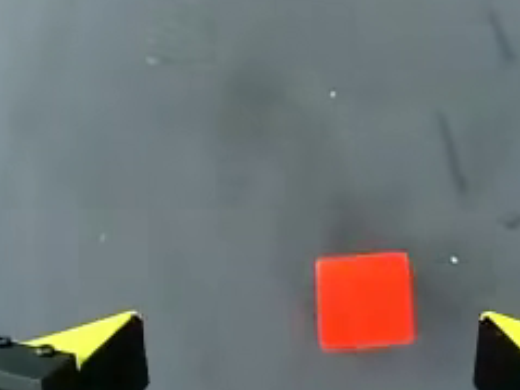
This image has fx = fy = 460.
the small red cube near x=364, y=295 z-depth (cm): 14
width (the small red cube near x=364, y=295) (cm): 3
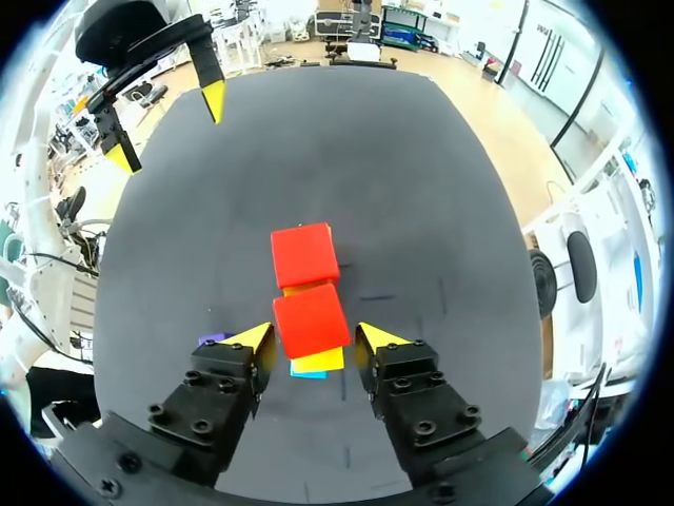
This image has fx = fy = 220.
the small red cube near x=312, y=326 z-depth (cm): 10
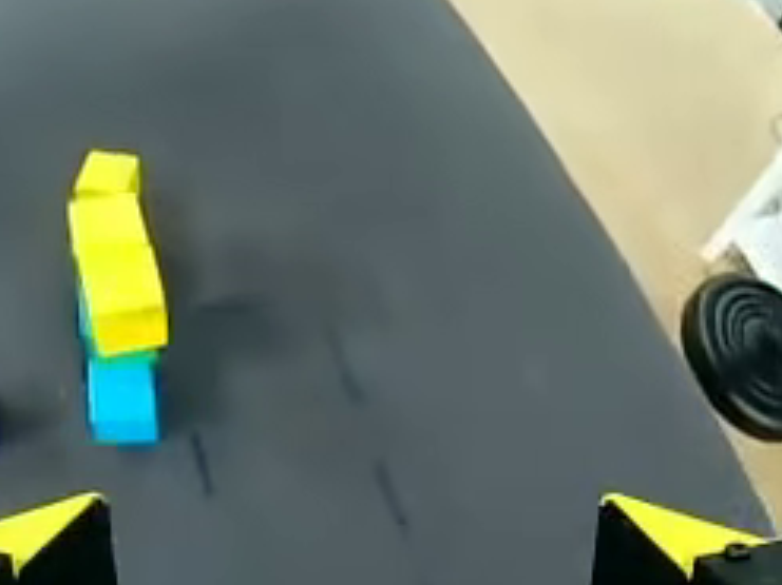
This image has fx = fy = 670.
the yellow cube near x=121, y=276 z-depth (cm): 25
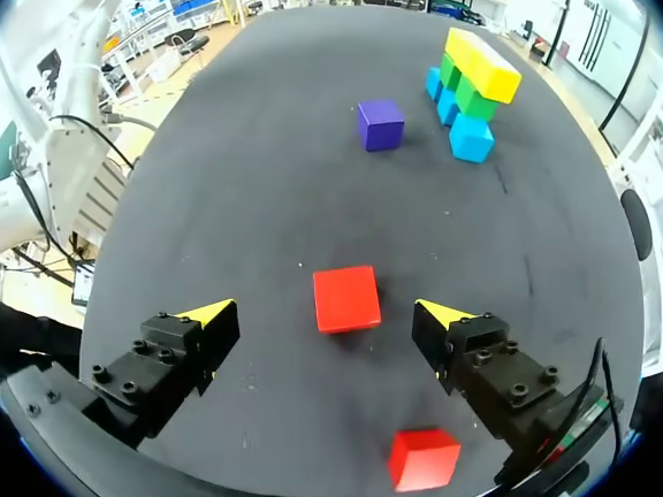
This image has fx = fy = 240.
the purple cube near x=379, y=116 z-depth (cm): 17
